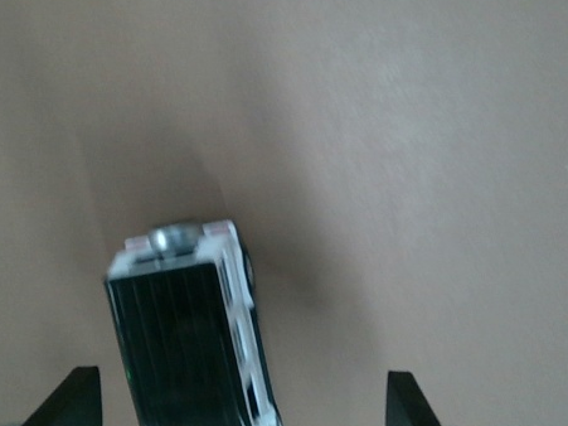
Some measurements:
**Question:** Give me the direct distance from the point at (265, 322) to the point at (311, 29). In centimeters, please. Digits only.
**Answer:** 13.5

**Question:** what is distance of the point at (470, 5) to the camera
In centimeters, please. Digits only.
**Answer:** 21.0

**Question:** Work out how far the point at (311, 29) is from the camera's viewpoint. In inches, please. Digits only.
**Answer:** 8.4

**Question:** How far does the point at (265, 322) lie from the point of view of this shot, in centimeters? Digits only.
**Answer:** 23.2

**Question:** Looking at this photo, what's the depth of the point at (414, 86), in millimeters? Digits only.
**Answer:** 216

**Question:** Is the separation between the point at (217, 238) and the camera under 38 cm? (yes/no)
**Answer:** Yes

